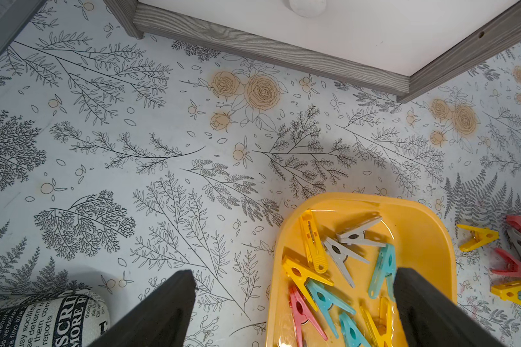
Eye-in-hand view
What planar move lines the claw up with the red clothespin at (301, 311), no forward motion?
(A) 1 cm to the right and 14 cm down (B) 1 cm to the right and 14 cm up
(A)
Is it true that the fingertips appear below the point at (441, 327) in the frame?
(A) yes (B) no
(B)
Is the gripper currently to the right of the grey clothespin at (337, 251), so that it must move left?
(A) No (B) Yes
(A)
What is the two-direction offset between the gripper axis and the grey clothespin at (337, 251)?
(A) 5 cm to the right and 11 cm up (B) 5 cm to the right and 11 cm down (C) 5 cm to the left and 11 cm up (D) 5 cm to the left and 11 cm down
(B)
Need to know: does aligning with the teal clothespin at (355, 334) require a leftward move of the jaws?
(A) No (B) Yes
(A)
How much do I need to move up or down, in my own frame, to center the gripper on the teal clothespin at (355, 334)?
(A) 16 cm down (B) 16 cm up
(A)
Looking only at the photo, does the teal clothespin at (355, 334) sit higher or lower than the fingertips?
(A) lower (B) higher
(A)
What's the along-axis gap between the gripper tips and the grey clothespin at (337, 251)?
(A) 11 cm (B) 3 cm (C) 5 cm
(A)
